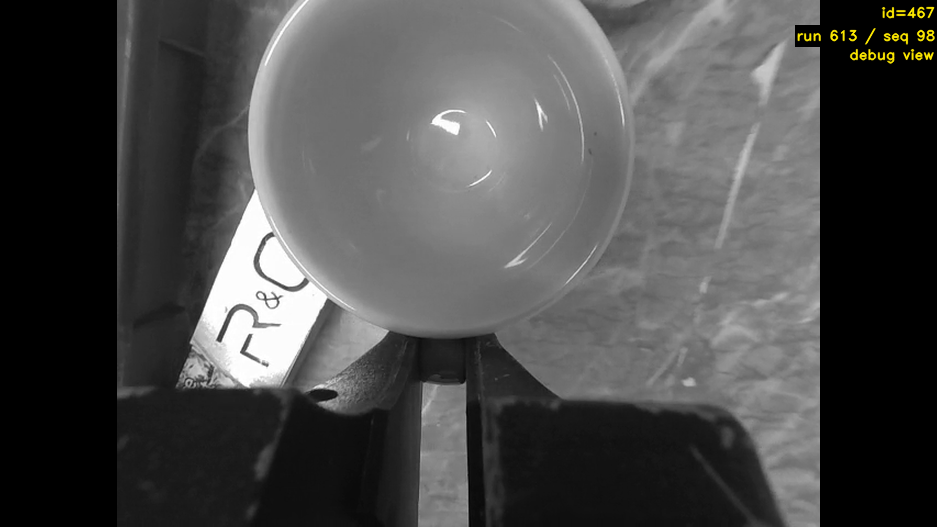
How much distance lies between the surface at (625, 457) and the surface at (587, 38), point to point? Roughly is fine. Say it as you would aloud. three inches
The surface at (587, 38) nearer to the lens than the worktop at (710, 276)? yes
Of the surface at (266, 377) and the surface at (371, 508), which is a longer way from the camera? the surface at (266, 377)
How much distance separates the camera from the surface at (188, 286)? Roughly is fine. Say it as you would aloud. nine inches
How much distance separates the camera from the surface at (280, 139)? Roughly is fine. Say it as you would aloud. four inches
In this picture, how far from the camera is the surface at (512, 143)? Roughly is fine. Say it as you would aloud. four inches
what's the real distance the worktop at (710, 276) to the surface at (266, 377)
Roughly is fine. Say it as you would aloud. nine inches
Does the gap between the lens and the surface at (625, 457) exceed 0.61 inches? yes
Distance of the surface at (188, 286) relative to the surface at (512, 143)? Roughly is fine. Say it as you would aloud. eight inches
